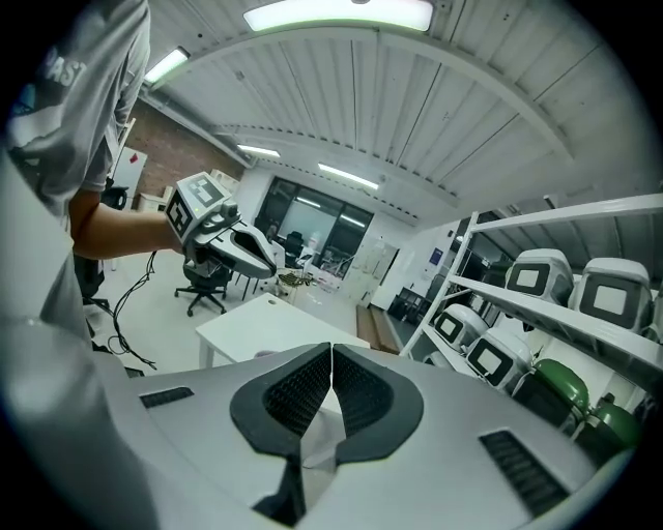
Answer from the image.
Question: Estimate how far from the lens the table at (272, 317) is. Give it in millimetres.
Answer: 830 mm.

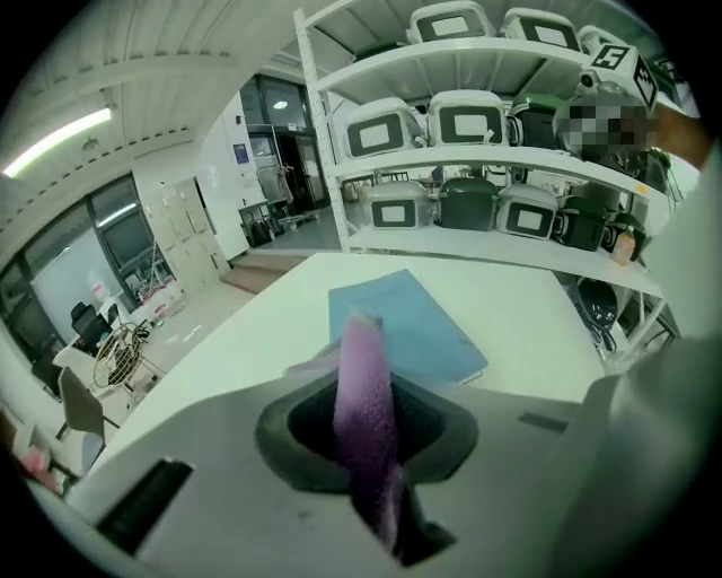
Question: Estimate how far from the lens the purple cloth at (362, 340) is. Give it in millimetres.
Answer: 97 mm.

